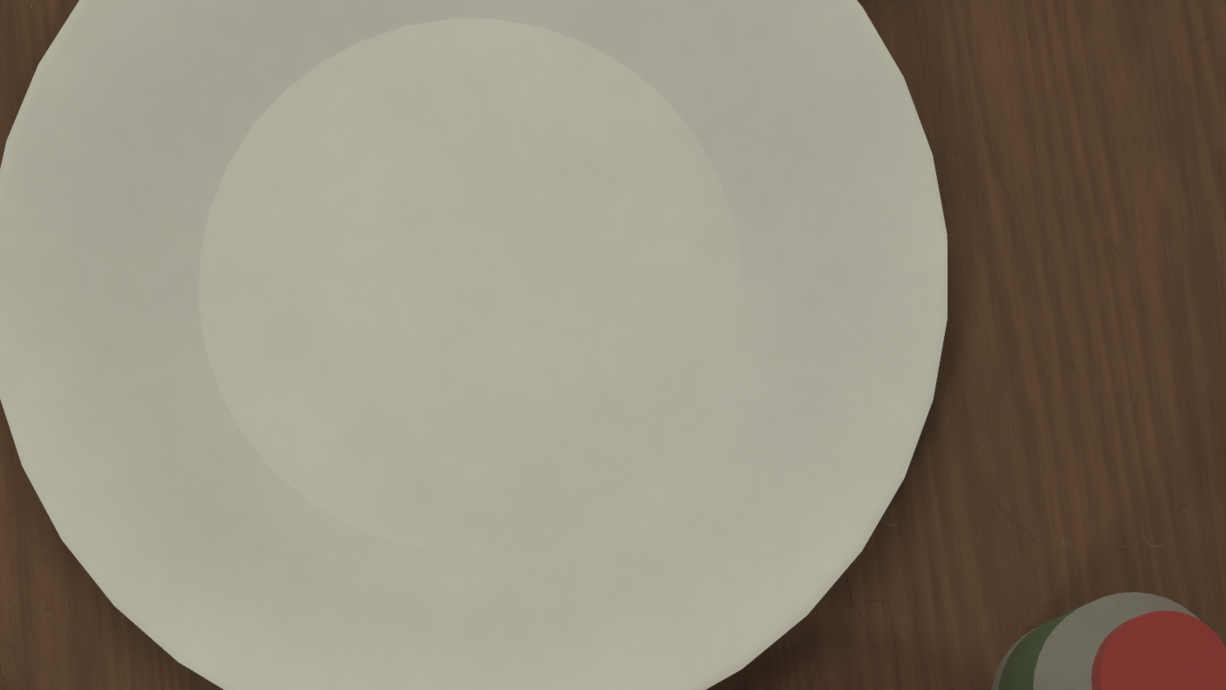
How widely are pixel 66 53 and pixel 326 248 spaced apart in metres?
0.086

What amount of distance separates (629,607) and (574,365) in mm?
68

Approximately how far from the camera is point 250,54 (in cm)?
87.9

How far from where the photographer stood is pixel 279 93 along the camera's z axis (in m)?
0.882

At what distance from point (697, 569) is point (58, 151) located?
0.203 meters

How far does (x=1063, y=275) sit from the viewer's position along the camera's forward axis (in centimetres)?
88.1

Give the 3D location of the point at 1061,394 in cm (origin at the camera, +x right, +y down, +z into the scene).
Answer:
(12.1, 1.3, 87.6)

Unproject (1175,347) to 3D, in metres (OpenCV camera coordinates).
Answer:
(0.152, 0.001, 0.878)

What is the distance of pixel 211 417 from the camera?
86.7cm

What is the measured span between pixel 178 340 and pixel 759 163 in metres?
0.163

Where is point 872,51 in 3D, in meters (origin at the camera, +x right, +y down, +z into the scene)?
(0.069, -0.078, 0.866)

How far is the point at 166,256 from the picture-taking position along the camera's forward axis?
872 mm

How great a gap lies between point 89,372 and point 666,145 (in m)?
0.166

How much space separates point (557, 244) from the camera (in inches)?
34.51

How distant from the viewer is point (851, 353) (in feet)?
2.827

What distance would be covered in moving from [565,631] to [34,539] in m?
0.145

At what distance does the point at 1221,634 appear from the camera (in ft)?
2.844

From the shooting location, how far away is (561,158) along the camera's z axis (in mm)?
880
